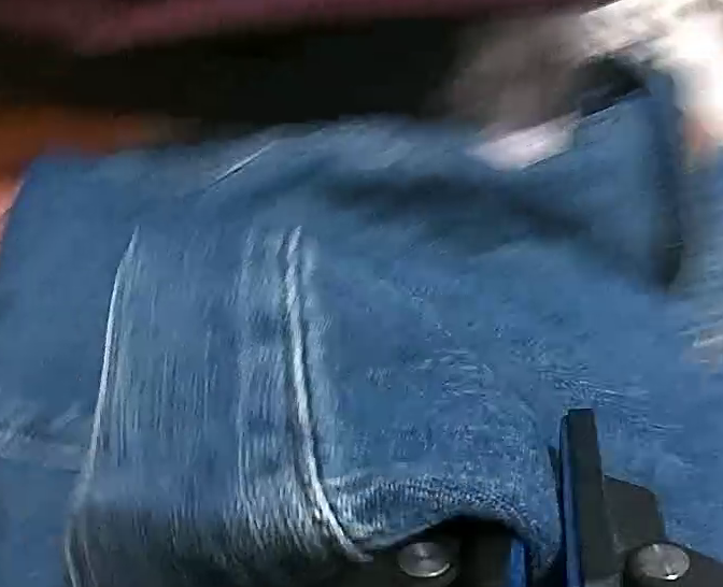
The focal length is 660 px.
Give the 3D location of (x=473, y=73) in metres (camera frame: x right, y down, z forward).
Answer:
(0.046, -0.095, 0.271)

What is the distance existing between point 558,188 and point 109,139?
0.167 meters

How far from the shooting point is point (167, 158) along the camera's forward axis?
217 millimetres

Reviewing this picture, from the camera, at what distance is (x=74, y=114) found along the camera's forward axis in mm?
234

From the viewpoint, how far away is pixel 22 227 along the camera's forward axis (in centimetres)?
20.6

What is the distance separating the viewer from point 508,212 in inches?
7.87

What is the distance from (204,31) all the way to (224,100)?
4.5 cm

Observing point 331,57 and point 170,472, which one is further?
point 331,57

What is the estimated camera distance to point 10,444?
16.2 cm

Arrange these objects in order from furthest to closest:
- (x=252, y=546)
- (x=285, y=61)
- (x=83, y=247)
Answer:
(x=285, y=61), (x=83, y=247), (x=252, y=546)

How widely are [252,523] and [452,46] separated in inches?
8.26

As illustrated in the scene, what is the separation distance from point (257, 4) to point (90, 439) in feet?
0.413

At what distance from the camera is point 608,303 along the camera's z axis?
0.199 meters

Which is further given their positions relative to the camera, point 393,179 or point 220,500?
point 393,179

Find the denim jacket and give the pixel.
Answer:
[353,347]

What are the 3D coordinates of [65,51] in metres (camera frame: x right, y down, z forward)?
(-0.092, -0.067, 0.173)

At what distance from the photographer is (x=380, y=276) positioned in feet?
0.614

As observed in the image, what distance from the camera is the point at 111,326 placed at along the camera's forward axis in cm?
18.1
